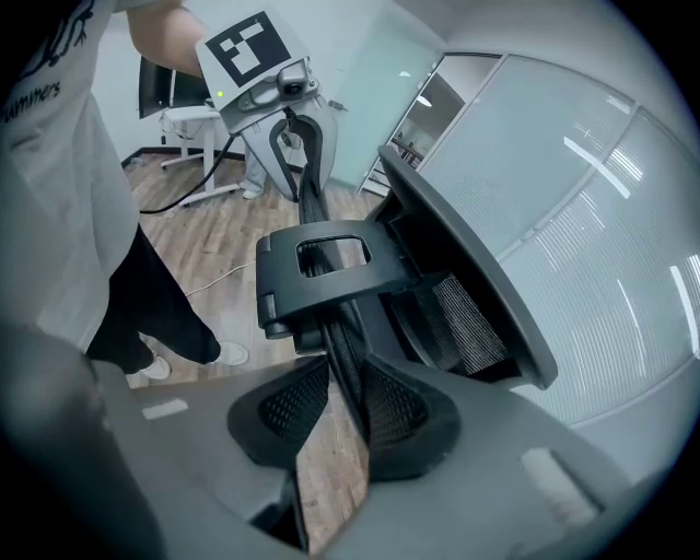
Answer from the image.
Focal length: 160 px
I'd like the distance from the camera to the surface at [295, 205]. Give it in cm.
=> Approximately 190 centimeters
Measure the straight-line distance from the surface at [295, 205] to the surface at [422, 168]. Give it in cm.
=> Approximately 151 centimeters
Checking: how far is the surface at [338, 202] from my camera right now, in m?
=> Approximately 2.38 meters
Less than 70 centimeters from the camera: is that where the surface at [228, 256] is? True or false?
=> False
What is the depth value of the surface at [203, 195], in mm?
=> Approximately 1253 millimeters
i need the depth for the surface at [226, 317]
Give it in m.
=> Approximately 0.95 meters
